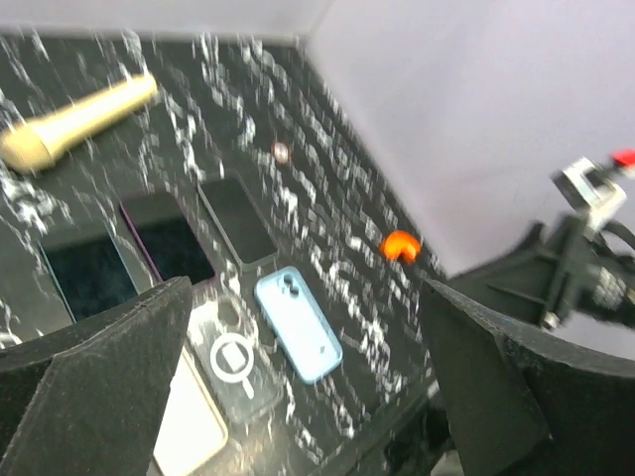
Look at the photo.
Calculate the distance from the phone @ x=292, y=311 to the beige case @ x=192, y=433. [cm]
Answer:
20.2
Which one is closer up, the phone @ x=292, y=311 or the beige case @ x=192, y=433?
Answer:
beige case
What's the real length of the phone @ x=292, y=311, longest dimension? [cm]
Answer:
16.0
